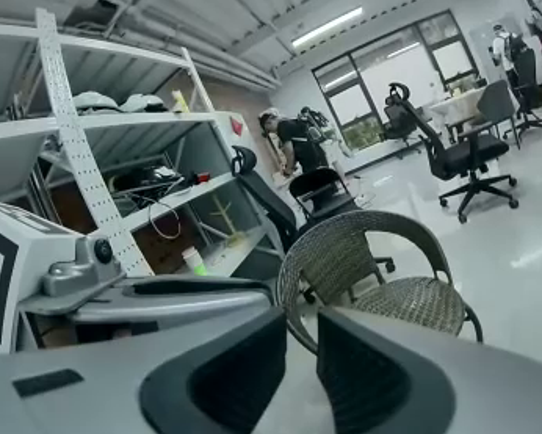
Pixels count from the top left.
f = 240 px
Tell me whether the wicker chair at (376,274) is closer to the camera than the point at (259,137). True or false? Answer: true
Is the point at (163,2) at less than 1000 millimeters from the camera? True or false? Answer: false
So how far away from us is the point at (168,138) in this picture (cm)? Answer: 152.7 centimeters
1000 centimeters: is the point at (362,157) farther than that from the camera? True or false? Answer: false
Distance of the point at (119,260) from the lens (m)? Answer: 0.733 meters
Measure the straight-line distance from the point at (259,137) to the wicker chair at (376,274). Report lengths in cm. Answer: 339.0 centimeters
